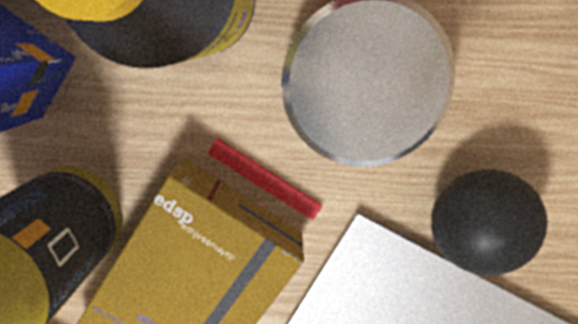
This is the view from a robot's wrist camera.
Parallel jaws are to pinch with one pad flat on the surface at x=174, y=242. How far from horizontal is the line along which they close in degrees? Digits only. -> 90
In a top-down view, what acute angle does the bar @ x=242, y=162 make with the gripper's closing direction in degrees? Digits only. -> 33
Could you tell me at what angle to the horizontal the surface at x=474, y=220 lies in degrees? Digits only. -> 37
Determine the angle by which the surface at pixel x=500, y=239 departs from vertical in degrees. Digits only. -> 83
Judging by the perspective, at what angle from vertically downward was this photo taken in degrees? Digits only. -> 13
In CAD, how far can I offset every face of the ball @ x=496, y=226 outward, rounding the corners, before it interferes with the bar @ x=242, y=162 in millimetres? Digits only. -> 60
